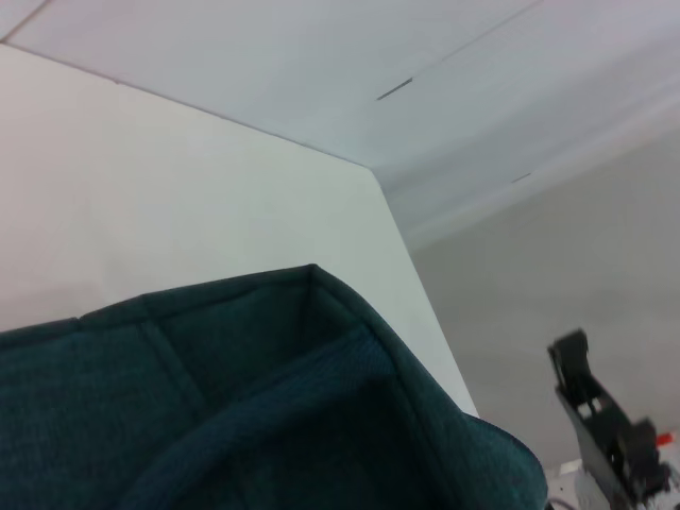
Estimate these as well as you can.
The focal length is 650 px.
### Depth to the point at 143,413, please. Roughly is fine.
Roughly 33 centimetres from the viewpoint.

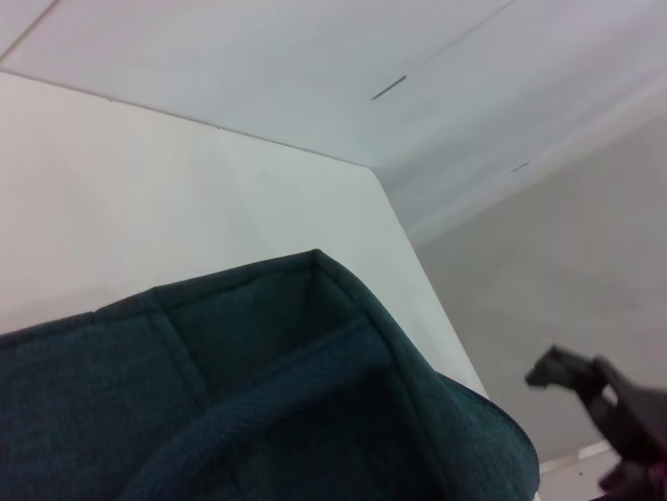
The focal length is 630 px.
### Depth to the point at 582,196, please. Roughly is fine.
Roughly 152 centimetres from the viewpoint.

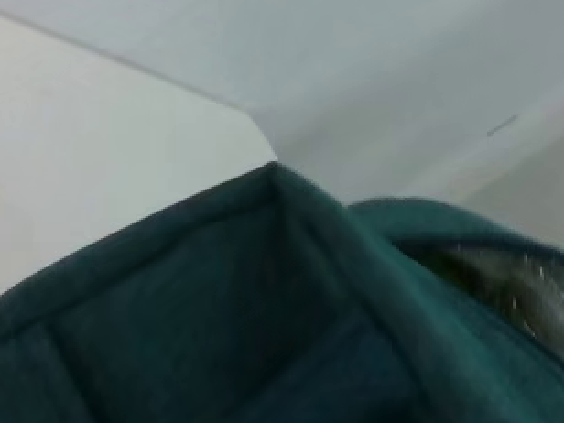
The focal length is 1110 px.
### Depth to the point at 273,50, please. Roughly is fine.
Roughly 76 centimetres from the viewpoint.

